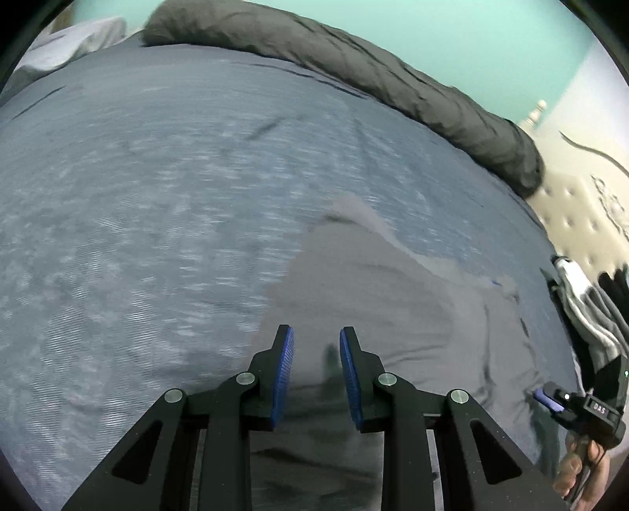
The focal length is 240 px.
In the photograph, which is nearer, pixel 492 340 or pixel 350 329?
pixel 350 329

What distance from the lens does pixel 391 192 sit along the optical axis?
0.29 m

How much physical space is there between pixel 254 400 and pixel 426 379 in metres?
0.14

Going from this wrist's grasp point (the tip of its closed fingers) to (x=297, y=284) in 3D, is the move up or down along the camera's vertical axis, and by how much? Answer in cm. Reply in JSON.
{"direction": "up", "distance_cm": 2.4}

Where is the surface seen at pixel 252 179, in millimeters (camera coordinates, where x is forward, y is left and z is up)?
(198, 55, 78)

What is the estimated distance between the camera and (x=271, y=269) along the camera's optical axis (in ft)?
0.53

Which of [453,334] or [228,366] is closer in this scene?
[228,366]

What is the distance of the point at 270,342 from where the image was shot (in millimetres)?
138

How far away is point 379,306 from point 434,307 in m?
0.06

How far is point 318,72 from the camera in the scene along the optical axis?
55.6 cm

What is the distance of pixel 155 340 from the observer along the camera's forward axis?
0.359ft

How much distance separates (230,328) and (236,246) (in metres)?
0.06

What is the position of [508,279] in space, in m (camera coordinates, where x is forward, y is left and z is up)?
(0.312, -0.319, -0.017)

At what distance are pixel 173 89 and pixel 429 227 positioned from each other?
1.395 feet

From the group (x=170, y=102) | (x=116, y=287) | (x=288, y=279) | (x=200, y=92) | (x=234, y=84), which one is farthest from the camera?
(x=234, y=84)

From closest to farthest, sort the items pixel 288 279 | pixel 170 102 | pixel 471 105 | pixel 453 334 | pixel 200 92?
pixel 288 279 → pixel 453 334 → pixel 170 102 → pixel 200 92 → pixel 471 105

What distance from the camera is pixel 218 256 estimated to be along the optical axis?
0.490 feet

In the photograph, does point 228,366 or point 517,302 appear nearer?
point 228,366

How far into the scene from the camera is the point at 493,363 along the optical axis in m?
0.20

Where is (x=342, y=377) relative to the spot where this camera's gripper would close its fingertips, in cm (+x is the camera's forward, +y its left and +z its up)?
(0.9, -1.6, -3.2)

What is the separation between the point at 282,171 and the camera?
0.718 feet

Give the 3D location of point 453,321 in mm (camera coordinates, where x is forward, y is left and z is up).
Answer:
(202, -130, -50)

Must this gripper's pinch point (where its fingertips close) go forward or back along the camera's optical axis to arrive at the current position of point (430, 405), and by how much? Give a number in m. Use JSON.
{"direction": "back", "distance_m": 0.064}

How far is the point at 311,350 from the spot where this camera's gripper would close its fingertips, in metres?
0.02

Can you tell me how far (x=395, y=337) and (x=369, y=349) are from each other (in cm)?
2.5

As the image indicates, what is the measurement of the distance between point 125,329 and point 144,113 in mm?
264

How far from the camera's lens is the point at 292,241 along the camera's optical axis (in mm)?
179
